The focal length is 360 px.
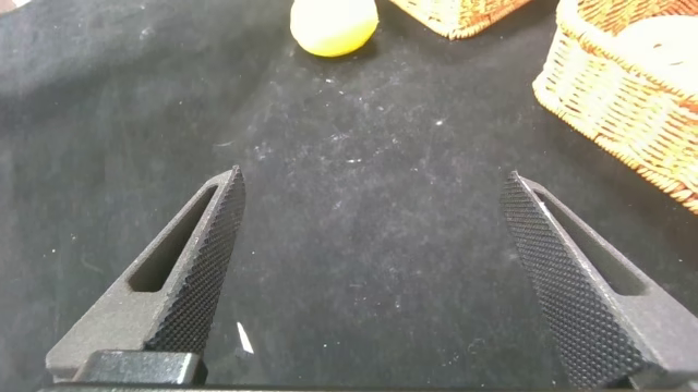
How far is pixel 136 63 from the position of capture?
419mm

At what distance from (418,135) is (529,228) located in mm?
183

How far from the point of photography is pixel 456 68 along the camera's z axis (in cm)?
31.2

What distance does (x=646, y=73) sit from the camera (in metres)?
0.192

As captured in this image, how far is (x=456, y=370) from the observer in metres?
0.195

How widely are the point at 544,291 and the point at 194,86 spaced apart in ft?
1.243

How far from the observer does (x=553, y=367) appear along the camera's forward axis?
0.610ft

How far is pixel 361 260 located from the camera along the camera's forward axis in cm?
23.9

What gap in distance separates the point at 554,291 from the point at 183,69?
16.49 inches

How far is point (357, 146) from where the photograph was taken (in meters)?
0.290

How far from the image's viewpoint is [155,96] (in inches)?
14.93

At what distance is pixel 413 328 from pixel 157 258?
16.2 cm

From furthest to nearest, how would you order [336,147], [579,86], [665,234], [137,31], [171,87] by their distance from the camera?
[137,31], [171,87], [336,147], [579,86], [665,234]

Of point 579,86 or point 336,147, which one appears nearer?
point 579,86

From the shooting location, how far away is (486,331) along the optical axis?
7.93 inches

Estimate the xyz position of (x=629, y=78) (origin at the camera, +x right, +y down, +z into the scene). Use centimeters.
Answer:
(16.3, -7.0, 20.2)

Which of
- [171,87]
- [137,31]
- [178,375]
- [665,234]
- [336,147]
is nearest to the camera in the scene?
[178,375]

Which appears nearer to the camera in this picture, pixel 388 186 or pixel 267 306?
pixel 267 306

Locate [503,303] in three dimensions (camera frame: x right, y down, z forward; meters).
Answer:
(0.092, 0.061, 0.207)

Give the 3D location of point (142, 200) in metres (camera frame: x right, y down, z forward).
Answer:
(-0.178, 0.001, 0.307)

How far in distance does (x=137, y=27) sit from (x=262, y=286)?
1.382 ft

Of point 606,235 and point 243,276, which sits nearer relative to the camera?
point 606,235

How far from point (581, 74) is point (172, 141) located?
33.9 centimetres
